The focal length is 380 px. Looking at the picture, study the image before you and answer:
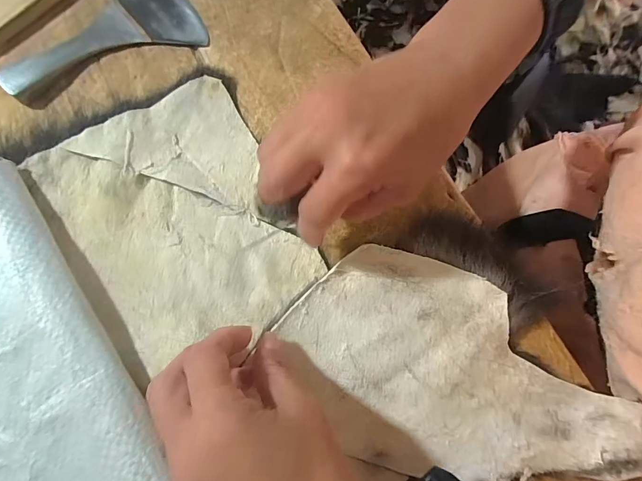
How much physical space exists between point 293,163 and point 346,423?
15.2cm

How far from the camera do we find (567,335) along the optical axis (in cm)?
32.6

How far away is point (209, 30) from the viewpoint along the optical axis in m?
0.281

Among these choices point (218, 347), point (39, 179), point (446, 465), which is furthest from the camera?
point (39, 179)

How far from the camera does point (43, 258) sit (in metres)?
0.215

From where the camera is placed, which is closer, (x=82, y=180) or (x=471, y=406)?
(x=471, y=406)

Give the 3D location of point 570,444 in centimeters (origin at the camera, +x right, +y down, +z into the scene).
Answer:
(14.6, 12.0, 21.9)

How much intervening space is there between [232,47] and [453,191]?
0.628 feet

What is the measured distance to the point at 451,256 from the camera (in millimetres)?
231

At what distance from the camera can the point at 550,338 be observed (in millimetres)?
237

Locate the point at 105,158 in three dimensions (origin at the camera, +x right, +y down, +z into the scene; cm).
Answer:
(-13.8, -5.3, 24.2)

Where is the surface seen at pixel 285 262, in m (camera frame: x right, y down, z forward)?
(-0.023, 0.014, 0.243)

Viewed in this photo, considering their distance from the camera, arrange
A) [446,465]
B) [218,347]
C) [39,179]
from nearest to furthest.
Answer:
[218,347] → [446,465] → [39,179]

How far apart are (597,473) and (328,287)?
0.184 meters

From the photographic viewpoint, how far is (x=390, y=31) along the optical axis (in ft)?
4.363

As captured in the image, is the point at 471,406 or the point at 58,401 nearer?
the point at 58,401

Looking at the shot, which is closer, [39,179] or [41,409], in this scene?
[41,409]

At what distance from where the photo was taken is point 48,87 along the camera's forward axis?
26.4 centimetres

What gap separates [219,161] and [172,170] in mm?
31

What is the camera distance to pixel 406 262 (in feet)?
0.773

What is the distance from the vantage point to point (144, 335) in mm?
224

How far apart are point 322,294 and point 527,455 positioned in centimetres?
15.0

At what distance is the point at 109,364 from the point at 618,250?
11.92 inches
